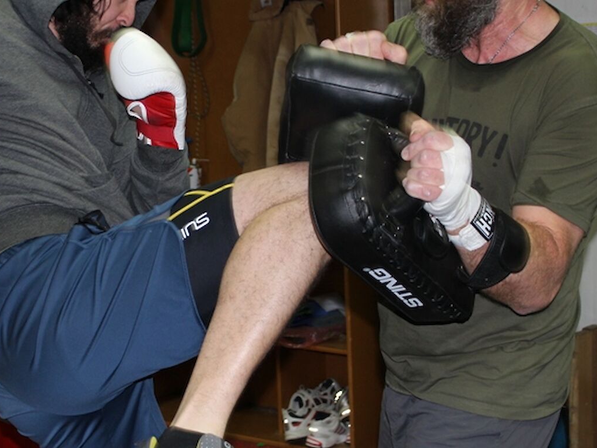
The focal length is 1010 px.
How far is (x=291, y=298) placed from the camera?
154cm

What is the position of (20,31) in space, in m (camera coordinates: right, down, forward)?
(-0.55, -0.38, 1.97)

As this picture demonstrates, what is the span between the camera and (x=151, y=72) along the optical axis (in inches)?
76.9

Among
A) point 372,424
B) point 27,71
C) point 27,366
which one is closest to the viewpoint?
point 27,366

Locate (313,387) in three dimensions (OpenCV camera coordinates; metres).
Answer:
(0.06, 0.71, 4.43)

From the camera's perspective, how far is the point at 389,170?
4.98 feet

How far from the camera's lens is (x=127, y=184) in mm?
2194

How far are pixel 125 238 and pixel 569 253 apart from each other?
0.84 metres

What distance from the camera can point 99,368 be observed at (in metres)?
1.61

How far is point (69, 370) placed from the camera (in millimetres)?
1608

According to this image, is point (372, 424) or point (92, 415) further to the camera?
point (372, 424)

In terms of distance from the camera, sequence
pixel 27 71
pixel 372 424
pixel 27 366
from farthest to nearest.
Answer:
pixel 372 424 > pixel 27 71 > pixel 27 366

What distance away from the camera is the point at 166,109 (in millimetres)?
2046

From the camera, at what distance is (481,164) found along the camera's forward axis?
6.94 ft

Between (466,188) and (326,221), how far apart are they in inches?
8.9

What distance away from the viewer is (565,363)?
7.18ft

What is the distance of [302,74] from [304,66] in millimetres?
15

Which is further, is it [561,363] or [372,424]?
[372,424]

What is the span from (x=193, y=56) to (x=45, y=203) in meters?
2.72

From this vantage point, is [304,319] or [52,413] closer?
[52,413]

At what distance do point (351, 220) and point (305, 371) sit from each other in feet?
10.1

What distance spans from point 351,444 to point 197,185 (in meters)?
1.16

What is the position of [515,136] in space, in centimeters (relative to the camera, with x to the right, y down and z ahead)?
(43, -18, 208)
